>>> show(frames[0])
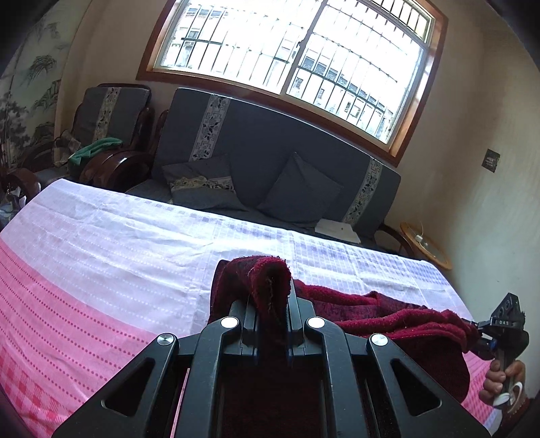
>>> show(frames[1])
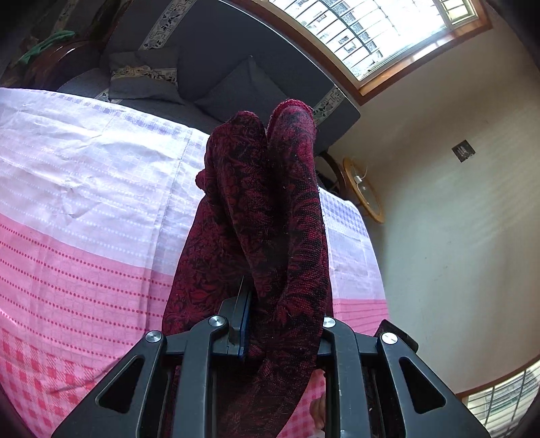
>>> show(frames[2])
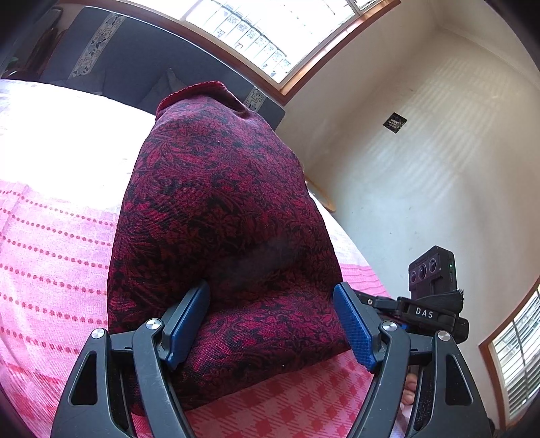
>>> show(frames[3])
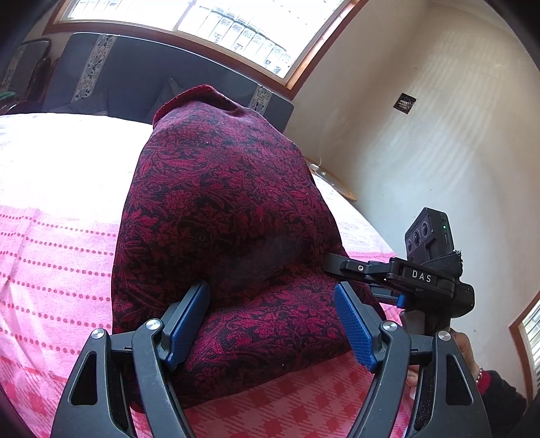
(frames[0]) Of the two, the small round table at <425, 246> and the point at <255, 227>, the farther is the small round table at <425, 246>.
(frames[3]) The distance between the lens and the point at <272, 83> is 119.9 cm.
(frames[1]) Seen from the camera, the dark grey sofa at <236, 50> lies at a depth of 71.6 cm.
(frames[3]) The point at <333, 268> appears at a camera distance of 17.7 cm.
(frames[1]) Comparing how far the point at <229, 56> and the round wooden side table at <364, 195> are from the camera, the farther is the round wooden side table at <364, 195>.
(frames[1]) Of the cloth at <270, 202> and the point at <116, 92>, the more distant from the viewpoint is the point at <116, 92>.
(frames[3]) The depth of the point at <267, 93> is 109.0 cm.
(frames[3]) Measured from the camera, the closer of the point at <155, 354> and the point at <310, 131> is the point at <155, 354>.
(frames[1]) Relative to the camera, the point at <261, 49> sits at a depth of 72.9 cm.
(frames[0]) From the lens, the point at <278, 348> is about 9.4 cm away.
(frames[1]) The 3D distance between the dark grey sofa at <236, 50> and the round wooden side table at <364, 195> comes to 118.2 cm.
